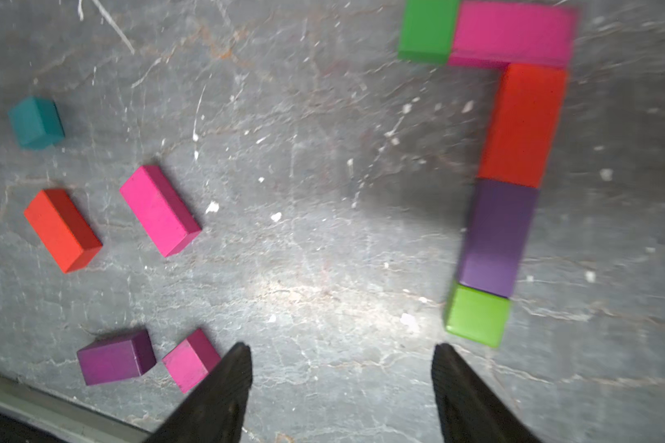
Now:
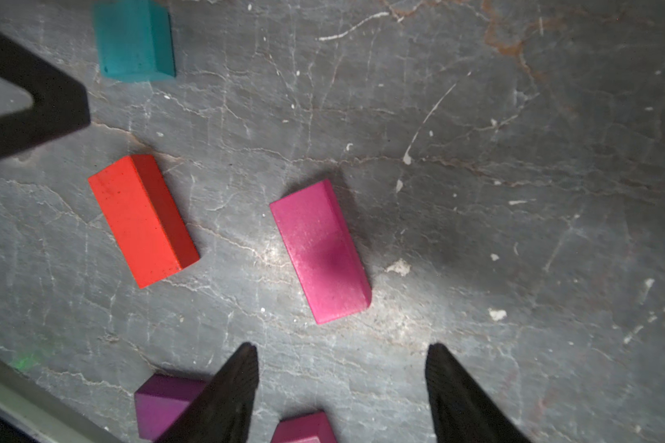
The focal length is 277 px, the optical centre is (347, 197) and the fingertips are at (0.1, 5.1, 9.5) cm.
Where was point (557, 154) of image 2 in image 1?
[271, 103]
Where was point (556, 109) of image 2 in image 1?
[260, 78]
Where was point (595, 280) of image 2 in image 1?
[320, 172]
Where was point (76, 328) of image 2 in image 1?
[43, 325]
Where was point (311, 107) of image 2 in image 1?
[138, 126]
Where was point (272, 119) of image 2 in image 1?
[120, 141]
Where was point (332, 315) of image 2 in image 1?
[172, 249]
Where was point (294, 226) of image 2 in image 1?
[134, 197]
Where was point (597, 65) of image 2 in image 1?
[271, 46]
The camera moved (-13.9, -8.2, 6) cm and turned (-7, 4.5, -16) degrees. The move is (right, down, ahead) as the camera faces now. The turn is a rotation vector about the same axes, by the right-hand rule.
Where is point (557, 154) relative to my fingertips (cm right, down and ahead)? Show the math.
In image 1: (271, 103)
Lens distortion: small
Without the rotation = (271, 103) rotated by (7, -4.5, 16) degrees = (279, 39)
Parallax in x = 279 − 557 = -278 px
Pixels from centre = 279 − 347 = -68 px
Depth = (focal length × move right − pixels from centre × move ahead) ÷ parallax = (277 × (-13.9) − (-68) × 6) ÷ (-278) = (-3850.3 − (-408)) ÷ (-278) = -3442.3 ÷ (-278) = 12.4 cm
Right of the camera ≈ 9.5 cm
Down from the camera ≈ -1.8 cm
Offset = (right, down, depth) − fingertips = (9.5, -1.8, 12.4) − (0.1, 5.1, 9.5) = (9.4, -6.9, 2.9) cm
Between the fingers? no
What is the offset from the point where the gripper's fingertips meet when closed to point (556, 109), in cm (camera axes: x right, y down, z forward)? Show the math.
In image 1: (260, 78)
Lens distortion: small
Without the rotation = (260, 78) rotated by (7, -4.5, 16) degrees = (274, 7)
Parallax in x = 274 − 556 = -282 px
Pixels from centre = 274 − 347 = -73 px
Depth = (focal length × move right − pixels from centre × move ahead) ÷ parallax = (277 × (-13.9) − (-73) × 6) ÷ (-282) = (-3850.3 − (-438)) ÷ (-282) = -3412.3 ÷ (-282) = 12.1 cm
Right of the camera ≈ 9.2 cm
Down from the camera ≈ -3.6 cm
Offset = (right, down, depth) − fingertips = (9.2, -3.6, 12.1) − (0.1, 5.1, 9.5) = (9.1, -8.7, 2.6) cm
Between the fingers? no
